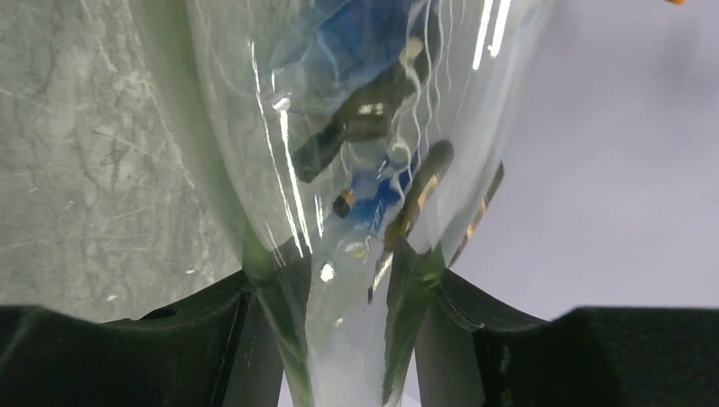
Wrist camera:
### For the log: distance between the surface at <53, 74> and the surface at <217, 370>? Answer in m. Roughly is fine.
0.21 meters

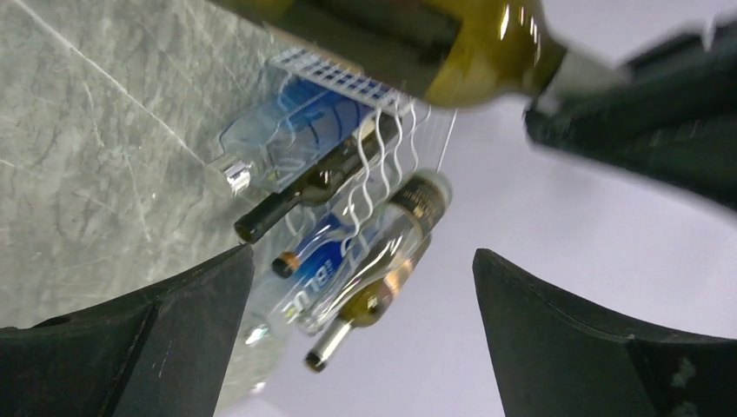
### For the log: distance between the surface at <180, 277> and the surface at <335, 325>? Answer in m. Roughly is fine.
0.42 meters

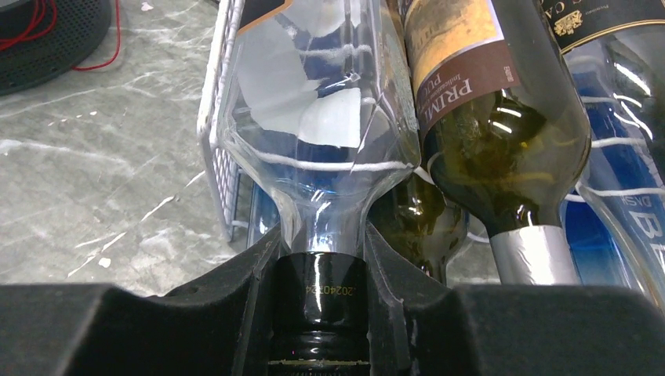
### For the log: distance between the surface at <498, 237> and the surface at <447, 30>? Answer in m. Roughly is fine.
0.10 meters

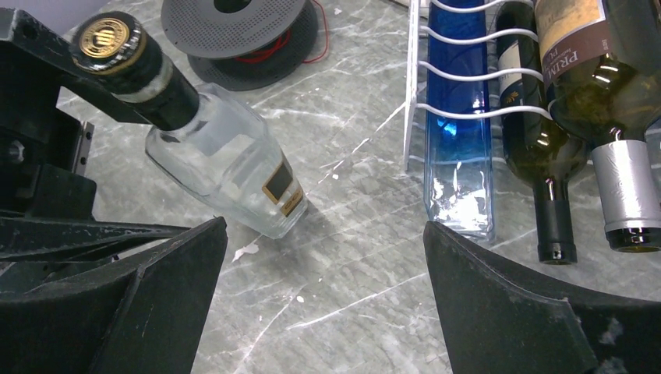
### For the log: distance between the surface at <119, 93> and the surface at <337, 155>? Answer in m. Roughly is fine.
0.28 meters

